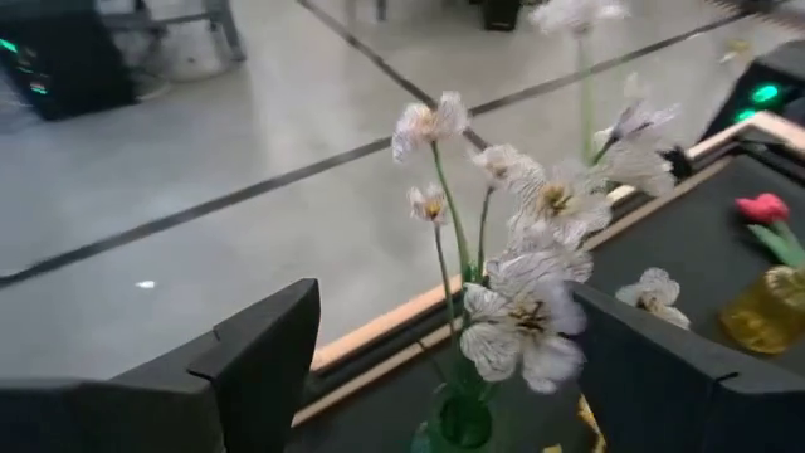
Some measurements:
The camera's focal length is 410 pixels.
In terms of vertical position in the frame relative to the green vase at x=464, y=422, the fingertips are further up.
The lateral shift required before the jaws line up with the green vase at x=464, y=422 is 29 millimetres to the right.
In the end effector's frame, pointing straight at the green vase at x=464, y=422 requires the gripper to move down.
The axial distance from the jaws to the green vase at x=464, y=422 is 113 millimetres.
